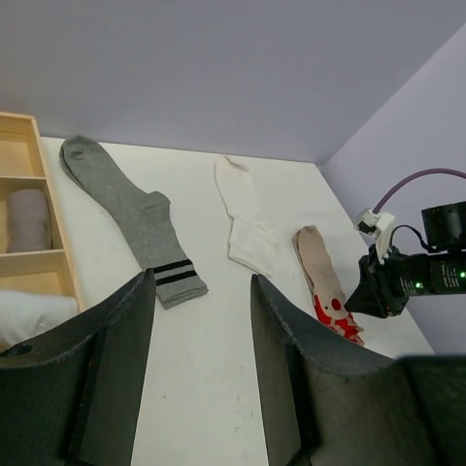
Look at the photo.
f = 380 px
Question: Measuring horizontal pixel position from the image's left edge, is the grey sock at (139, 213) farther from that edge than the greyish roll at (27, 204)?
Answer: yes

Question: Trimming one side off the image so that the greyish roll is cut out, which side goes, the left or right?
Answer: left

